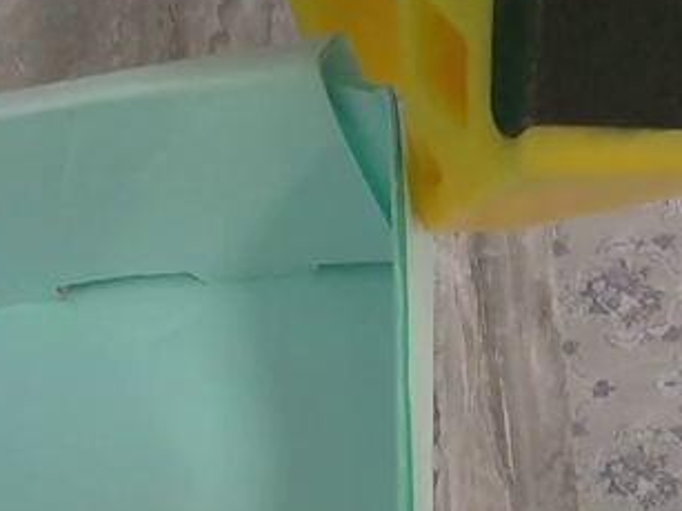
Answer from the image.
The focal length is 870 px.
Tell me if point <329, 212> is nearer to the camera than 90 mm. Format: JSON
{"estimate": false}
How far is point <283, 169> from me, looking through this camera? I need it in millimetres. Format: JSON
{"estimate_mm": 112}
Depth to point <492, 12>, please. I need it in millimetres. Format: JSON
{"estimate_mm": 64}
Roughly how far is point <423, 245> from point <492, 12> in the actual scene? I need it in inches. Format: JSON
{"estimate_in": 1.6}
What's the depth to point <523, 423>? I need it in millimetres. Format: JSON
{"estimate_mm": 441}
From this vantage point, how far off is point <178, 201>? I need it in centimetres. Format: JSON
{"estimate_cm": 11.8}
